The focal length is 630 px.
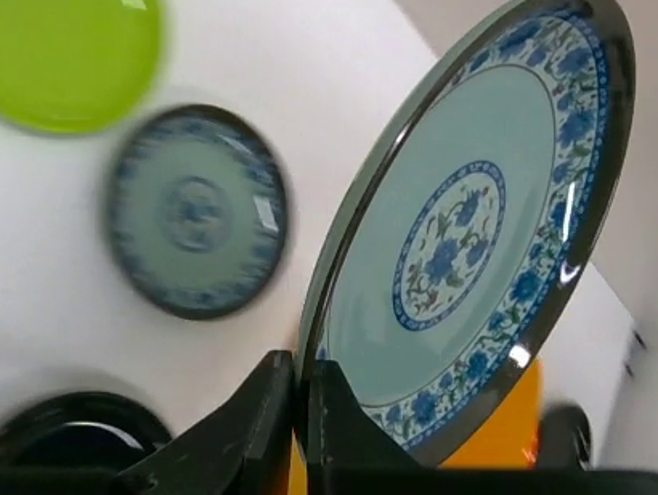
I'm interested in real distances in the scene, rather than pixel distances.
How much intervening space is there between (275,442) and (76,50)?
36.6 centimetres

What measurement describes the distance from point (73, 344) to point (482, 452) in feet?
1.18

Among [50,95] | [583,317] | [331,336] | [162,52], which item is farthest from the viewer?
[583,317]

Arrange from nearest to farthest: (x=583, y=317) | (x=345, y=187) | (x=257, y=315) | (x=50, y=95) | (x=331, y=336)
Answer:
1. (x=331, y=336)
2. (x=50, y=95)
3. (x=257, y=315)
4. (x=345, y=187)
5. (x=583, y=317)

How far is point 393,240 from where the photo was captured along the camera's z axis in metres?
0.17

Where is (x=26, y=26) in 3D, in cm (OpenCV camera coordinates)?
(-17.7, -12.9, 37.6)

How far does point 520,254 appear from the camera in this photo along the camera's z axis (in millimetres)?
217

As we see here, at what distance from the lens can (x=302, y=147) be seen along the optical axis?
0.52 meters

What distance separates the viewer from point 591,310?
0.86 m

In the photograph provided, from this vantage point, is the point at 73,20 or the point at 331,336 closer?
the point at 331,336

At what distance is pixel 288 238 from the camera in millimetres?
500

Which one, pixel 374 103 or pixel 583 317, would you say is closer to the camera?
pixel 374 103

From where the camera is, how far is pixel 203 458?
82mm

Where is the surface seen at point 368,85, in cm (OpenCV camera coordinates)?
(3.5, -14.2, 57.1)

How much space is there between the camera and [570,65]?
17.9 cm

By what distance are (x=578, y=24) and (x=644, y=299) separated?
2.717ft

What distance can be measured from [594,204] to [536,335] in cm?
5.0

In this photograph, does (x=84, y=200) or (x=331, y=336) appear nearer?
(x=331, y=336)

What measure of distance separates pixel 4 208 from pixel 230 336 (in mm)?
179

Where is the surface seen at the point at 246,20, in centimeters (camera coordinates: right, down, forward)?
(-6.2, -16.9, 48.5)

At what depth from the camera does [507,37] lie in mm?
154

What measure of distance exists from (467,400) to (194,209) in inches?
11.11

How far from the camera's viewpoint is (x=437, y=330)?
20.3cm
